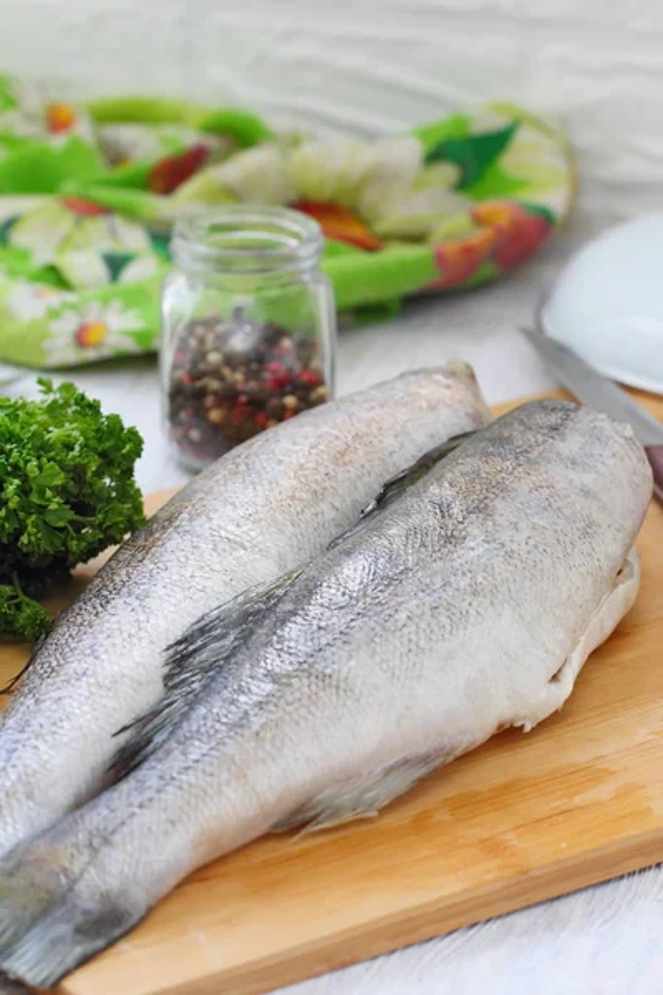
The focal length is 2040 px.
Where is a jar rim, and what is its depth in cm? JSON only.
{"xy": [247, 239], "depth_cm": 72.1}
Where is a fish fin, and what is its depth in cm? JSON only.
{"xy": [196, 667], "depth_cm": 52.1}
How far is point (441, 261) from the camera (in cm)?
82.6
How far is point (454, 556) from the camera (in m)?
0.537
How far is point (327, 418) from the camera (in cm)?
61.3
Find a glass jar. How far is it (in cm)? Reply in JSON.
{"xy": [244, 329], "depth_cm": 69.1}
